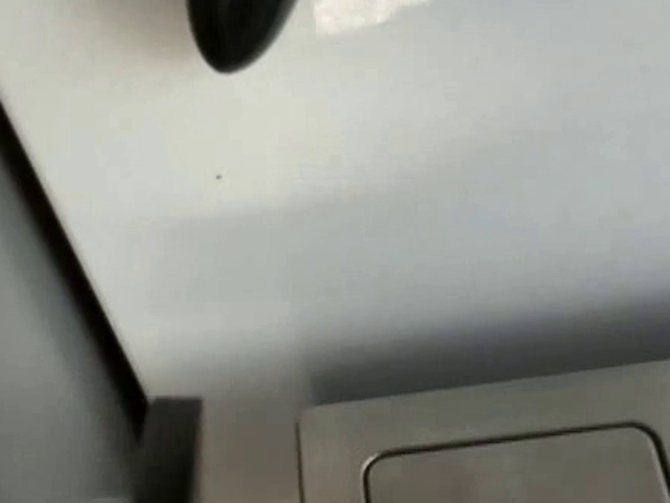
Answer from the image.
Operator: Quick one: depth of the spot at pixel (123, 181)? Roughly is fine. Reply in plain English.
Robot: The spot at pixel (123, 181) sits 25 centimeters from the camera.
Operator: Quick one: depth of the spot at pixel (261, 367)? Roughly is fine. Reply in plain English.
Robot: The spot at pixel (261, 367) sits 30 centimeters from the camera.
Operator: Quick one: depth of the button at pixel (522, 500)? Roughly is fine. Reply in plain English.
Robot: The button at pixel (522, 500) sits 25 centimeters from the camera.
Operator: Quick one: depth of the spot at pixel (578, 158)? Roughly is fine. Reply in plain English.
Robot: The spot at pixel (578, 158) sits 25 centimeters from the camera.
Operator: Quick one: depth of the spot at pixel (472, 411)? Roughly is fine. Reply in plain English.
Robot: The spot at pixel (472, 411) sits 27 centimeters from the camera.
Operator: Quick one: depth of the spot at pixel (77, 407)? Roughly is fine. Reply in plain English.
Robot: The spot at pixel (77, 407) sits 31 centimeters from the camera.
